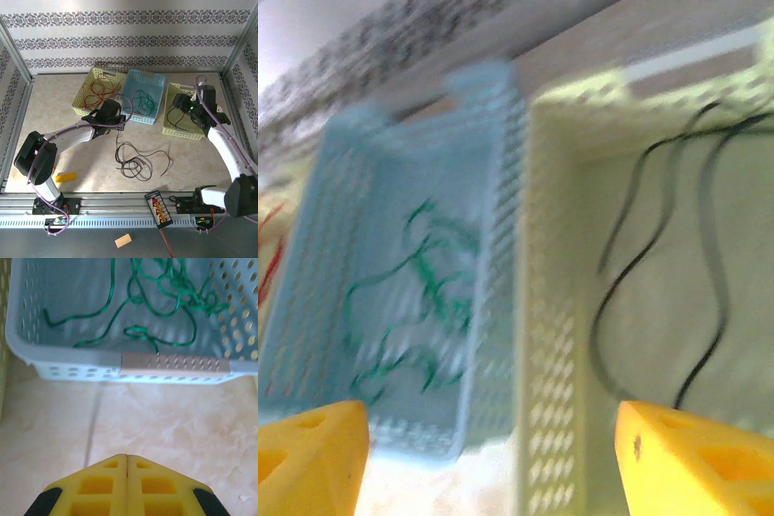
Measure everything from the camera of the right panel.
How far does the blue basket at (494,322) sit to either side of the jaws?
0.4 cm right
Test item: indicate whether the pale green basket at (549,322) is located left or right of the gripper.
1. right 2. left
1
